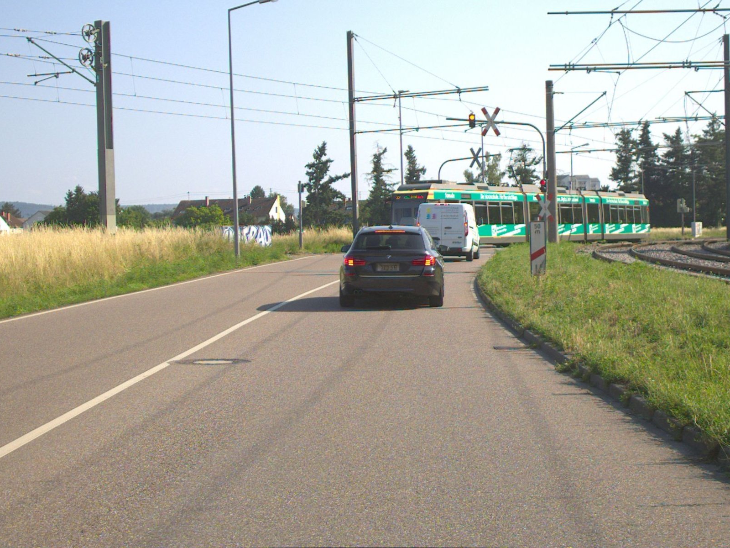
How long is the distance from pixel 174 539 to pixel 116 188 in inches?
1572

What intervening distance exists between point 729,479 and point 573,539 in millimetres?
2070

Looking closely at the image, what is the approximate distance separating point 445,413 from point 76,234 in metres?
29.5

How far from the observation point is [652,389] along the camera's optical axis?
13.0 metres

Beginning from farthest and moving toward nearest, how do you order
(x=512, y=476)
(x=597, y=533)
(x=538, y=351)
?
(x=538, y=351) > (x=512, y=476) > (x=597, y=533)

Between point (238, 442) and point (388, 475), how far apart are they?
1.74 m

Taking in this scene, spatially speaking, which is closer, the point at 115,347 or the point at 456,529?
the point at 456,529

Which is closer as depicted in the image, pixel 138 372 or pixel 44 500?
pixel 44 500

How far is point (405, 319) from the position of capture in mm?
23683

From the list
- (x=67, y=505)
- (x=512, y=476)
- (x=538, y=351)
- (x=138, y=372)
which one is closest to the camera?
(x=67, y=505)

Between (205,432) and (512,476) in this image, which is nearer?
(512,476)

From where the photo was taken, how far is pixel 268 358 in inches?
684

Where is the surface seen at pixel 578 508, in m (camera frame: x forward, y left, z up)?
(8.43, -1.15, -1.25)

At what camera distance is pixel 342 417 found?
12.1 metres

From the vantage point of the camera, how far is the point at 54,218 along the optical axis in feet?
137

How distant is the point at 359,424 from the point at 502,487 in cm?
270

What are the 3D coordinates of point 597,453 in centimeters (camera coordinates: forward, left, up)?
(1025, -152, -117)

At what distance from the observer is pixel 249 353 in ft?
59.7

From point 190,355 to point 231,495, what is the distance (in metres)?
9.04

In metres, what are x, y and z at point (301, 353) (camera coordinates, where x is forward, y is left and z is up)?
(18.08, 0.73, -0.91)

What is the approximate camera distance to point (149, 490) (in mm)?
8928

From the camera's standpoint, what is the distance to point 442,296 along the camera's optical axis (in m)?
30.1

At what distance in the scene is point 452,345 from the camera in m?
18.9
